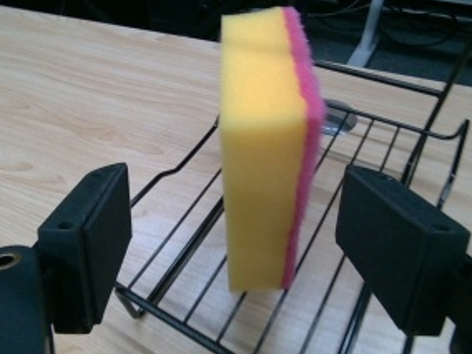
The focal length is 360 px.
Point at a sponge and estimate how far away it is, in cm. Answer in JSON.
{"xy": [273, 108], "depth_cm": 10.2}
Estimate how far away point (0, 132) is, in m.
0.34
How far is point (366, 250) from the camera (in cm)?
8.7
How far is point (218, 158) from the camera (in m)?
0.29
